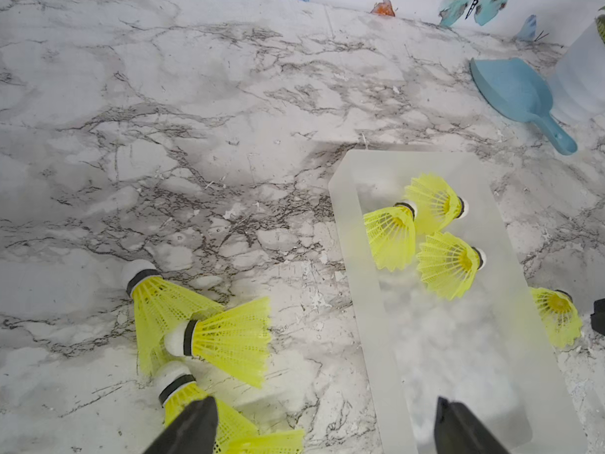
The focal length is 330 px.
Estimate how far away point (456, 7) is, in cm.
54.8
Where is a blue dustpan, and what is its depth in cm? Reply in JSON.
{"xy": [515, 90], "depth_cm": 54.8}
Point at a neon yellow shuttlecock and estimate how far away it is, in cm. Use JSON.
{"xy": [449, 260], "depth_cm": 34.6}
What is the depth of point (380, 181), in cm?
39.2
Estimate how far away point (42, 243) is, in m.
0.261
